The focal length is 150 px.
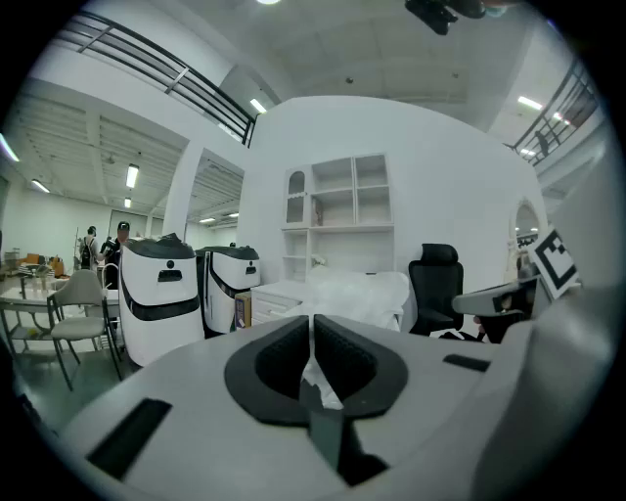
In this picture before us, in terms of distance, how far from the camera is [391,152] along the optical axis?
1160mm

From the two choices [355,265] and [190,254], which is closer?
[190,254]

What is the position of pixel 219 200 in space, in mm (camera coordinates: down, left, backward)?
(-1259, 2437, -3428)

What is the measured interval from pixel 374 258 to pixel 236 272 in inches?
49.87

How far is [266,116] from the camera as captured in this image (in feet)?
6.702

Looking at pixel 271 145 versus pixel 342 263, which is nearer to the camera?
pixel 342 263

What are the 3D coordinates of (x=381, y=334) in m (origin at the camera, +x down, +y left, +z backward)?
(0.051, -0.041, -0.075)

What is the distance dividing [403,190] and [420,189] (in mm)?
149

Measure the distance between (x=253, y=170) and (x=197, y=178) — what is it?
4.878ft

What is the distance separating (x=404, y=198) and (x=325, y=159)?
0.916m

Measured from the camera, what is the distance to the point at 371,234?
1.278m

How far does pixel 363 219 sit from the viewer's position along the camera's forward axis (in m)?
1.313

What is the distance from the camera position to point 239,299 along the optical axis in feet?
3.412

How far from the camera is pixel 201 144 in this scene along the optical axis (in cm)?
137.6

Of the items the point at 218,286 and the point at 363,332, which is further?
the point at 218,286

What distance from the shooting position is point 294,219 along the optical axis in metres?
1.328

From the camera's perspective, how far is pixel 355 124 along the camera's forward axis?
1.320 m
